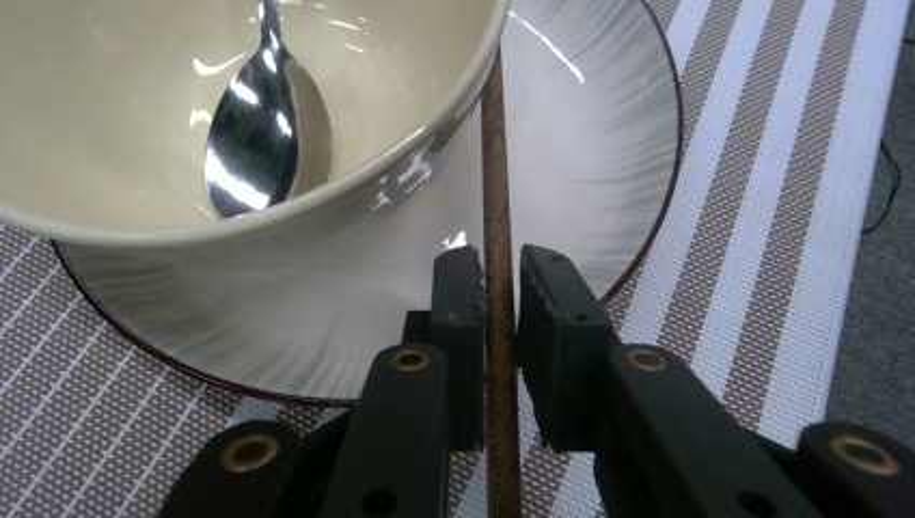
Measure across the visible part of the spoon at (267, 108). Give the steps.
True size: about 2.8 cm
Endpoints: (216, 108), (324, 108)
Size in the image = 324 - 216 = 108 px
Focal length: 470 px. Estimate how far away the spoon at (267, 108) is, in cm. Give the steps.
Depth = focal length * true size / size in the image = 470 * 2.8 / 108 = 12.2 cm
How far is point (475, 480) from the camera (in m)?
0.13
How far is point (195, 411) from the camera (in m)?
0.13
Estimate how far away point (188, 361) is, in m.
0.11
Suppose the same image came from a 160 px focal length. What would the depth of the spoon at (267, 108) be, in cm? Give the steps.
Depth = focal length * true size / size in the image = 160 * 2.8 / 108 = 4.1 cm
